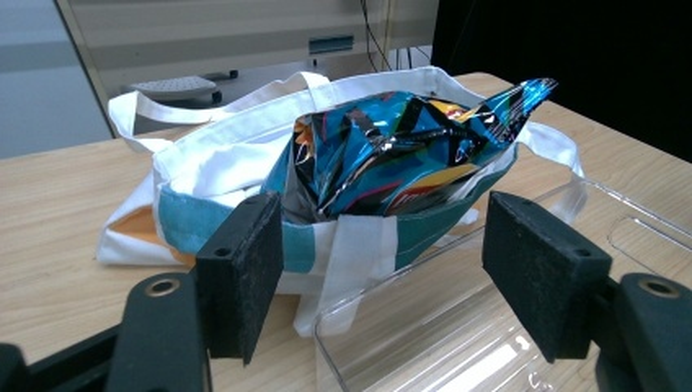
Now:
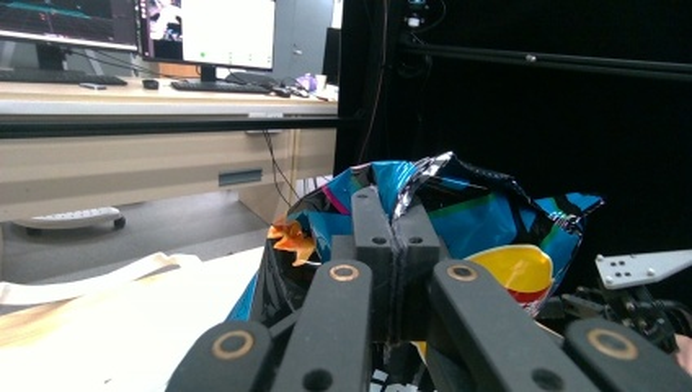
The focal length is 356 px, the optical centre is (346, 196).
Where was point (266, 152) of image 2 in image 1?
[360, 15]
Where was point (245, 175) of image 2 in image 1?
[336, 42]
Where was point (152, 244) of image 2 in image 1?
hidden
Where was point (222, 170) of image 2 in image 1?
[313, 36]
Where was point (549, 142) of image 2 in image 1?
out of view
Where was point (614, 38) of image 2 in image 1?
out of view
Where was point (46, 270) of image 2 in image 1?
hidden
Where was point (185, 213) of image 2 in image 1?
hidden
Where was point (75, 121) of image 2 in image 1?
out of view
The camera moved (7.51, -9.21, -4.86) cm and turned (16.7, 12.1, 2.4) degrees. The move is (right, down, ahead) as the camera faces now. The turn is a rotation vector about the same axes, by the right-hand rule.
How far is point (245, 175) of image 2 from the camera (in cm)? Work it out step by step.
Same point in image 1: (336, 42)
Lens distortion: small
With the camera's turn undone = (336, 42) rotated by (-16.7, -12.1, -2.4) degrees = (258, 154)
Shift in y = 154 − 175 = -21 px
Pixels from centre = 154 − 196 = -42 px
Depth = (focal length × move down − pixels from centre × move ahead) ÷ shift = (356 × (-9.21) − (-42) × (-4.86)) ÷ (-21) = (-3278.76 − 204.12) ÷ (-21) = -3482.88 ÷ (-21) = 165.9 cm
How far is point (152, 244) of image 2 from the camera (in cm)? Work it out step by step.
Same point in image 1: hidden, so can't triangulate
Estimated depth ≈ 168.4 cm
